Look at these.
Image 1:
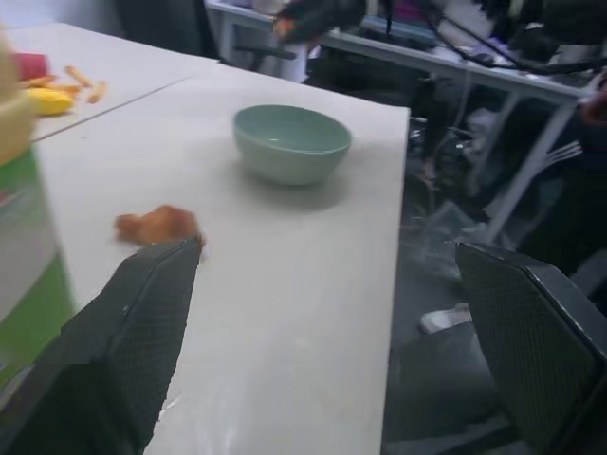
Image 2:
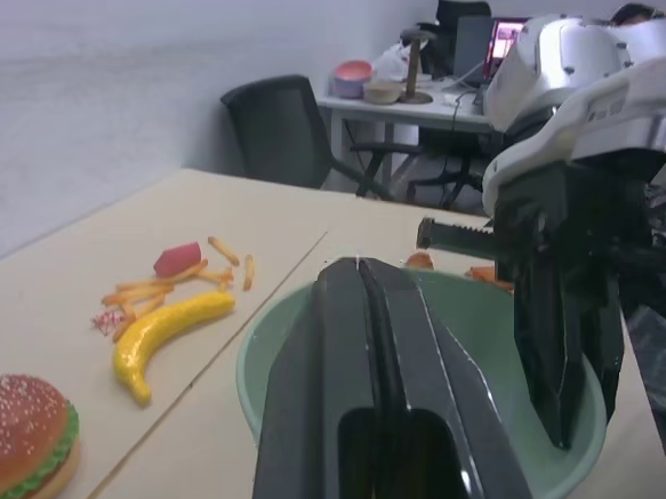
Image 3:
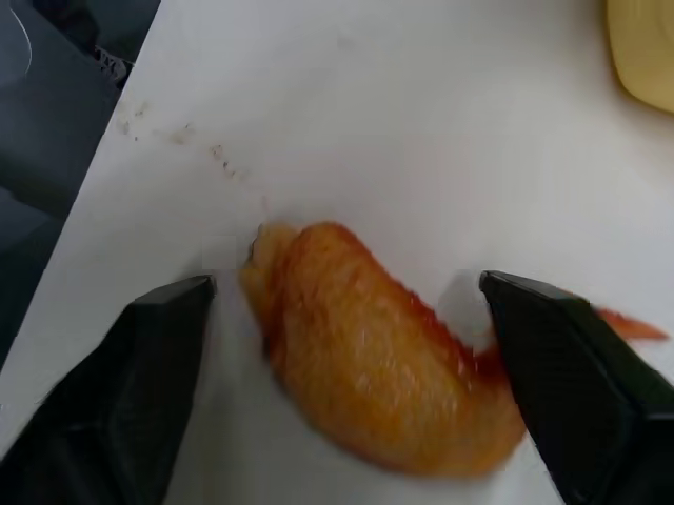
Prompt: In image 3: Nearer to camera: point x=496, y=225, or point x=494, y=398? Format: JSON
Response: {"answer": "point x=494, y=398"}

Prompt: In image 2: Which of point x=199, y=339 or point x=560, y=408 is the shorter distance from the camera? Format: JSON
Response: {"answer": "point x=560, y=408"}

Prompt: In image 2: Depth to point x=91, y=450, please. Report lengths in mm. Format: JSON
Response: {"answer_mm": 331}

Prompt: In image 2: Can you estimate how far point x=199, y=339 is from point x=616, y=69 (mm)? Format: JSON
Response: {"answer_mm": 395}

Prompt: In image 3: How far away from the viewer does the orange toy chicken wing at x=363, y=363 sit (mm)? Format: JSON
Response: {"answer_mm": 80}

